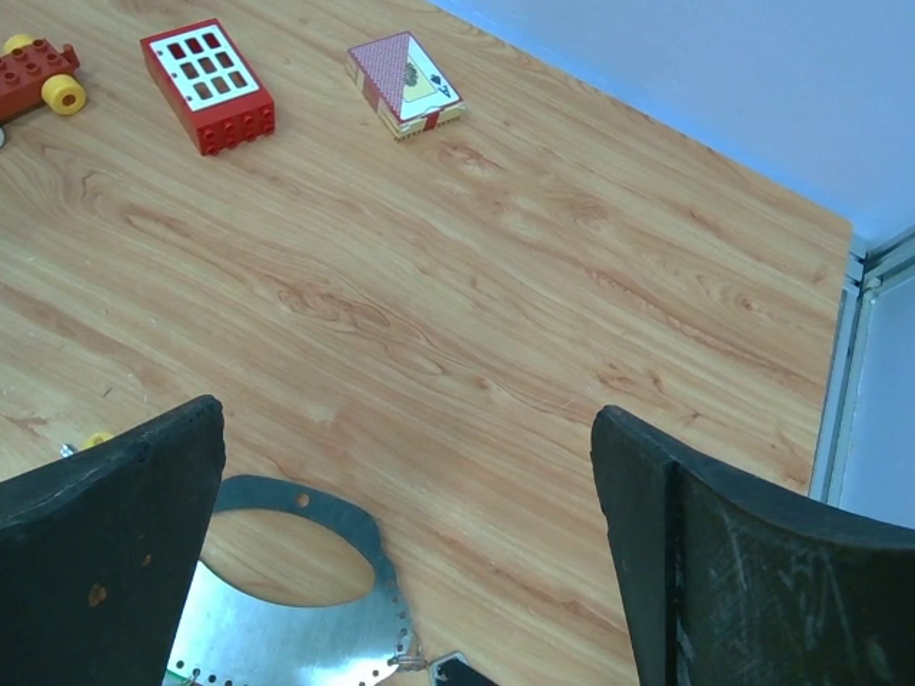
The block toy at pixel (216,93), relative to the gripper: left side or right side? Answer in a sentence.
In the photo, the block toy at pixel (216,93) is found to the left of the gripper.
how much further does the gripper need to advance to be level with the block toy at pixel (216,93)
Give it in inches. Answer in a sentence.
For the fingertips to be even with the block toy at pixel (216,93), the arm must advance 14.0 inches.
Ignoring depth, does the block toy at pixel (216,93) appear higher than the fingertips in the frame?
Yes.
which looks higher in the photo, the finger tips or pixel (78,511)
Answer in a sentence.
In the photo, the finger tips appear higher than pixel (78,511).
